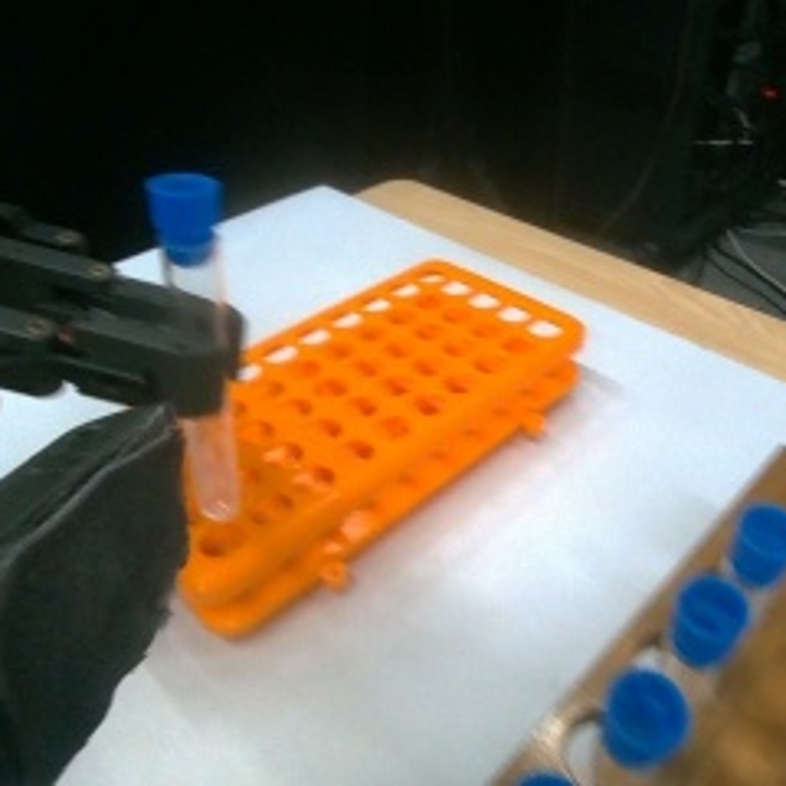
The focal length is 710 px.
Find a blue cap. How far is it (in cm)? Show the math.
Position in the image: (185, 194)
Opposite edges: (183, 175), (183, 263)
Size in the image = 263 - 175 = 88 px
Real size ~ 2.2 cm
Distance = focal length * real size / size in the image = 710 * 2.2 / 88 = 17.8 cm
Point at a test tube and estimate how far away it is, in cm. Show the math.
Position in the image: (646, 718)
Opposite edges: (600, 723), (687, 737)
Size in the image = sqrt((687 - 600)**2 + (737 - 723)**2) = 88 px
Real size ~ 1.7 cm
Distance = focal length * real size / size in the image = 710 * 1.7 / 88 = 13.7 cm
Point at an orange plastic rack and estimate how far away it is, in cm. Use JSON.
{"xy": [388, 391], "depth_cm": 35.8}
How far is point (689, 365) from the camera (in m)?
0.437
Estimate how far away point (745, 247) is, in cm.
192.2
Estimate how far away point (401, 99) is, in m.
1.652
